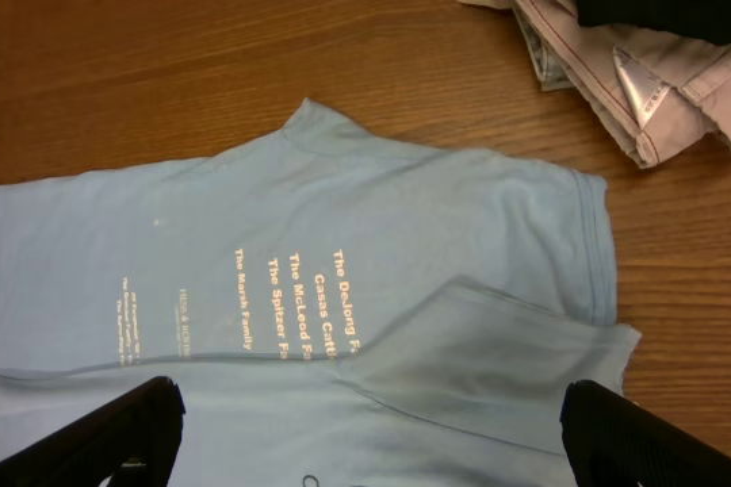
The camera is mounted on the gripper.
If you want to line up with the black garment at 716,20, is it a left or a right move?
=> Confirmed: right.
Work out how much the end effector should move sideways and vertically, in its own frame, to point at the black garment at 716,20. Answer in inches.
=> It's 6.6 inches right and 3.2 inches up in the gripper's frame.
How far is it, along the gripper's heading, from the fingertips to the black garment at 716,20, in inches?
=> 6.6 inches from the fingertips.
